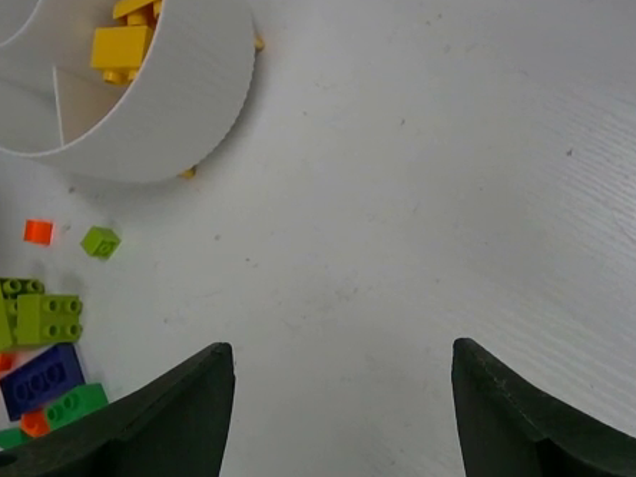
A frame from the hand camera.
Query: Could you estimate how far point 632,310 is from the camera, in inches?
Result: 9.7in
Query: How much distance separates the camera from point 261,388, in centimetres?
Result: 32.6cm
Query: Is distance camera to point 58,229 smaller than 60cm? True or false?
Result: true
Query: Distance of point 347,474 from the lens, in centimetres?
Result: 29.6cm
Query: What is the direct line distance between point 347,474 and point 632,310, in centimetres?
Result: 16.7cm
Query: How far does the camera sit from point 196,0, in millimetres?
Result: 278mm
